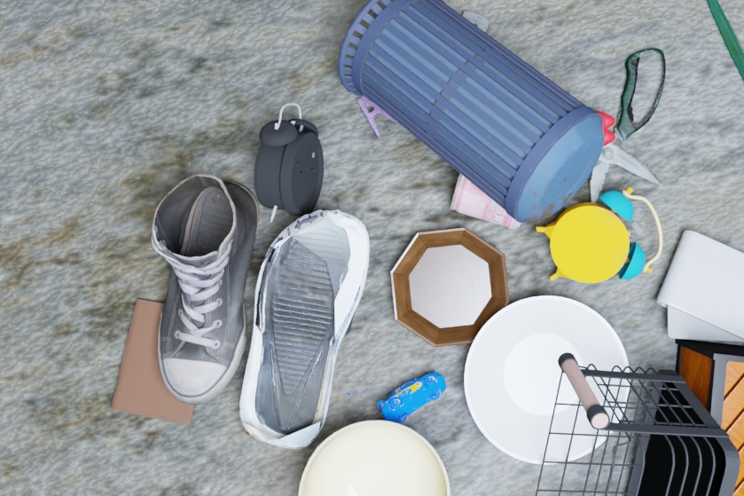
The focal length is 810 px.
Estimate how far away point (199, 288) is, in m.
0.773
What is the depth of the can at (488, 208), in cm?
87.0
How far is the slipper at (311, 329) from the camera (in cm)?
85.7
